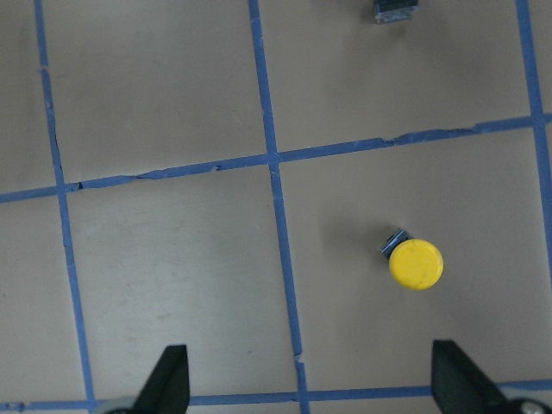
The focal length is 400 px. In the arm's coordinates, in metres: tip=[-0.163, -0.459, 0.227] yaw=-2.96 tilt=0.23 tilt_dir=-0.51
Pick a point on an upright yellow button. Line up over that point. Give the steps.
Upright yellow button: pixel (414, 262)
Where the gripper would land: (335, 273)
Offset right in the image ≈ 0.063 m
Offset up in the image ≈ 0.018 m
Image right, in the arm's axes = (cos(yaw), sin(yaw)) = (cos(-2.96), sin(-2.96)) = (-0.984, -0.181)
Image up, in the arm's axes = (-sin(yaw), cos(yaw)) = (0.181, -0.984)
Move = offset right × image right + offset up × image up = 0.063 × (-0.984, -0.181) + 0.018 × (0.181, -0.984) = (-0.059, -0.029) m
Goal = tip + move = (-0.163, -0.459) + (-0.059, -0.029) = (-0.222, -0.488) m
Length of the move = √((-0.059)² + (-0.029)²) = 0.066 m
Lined up already (within 0.02 m)? 0.066 ≥ 0.02, so no
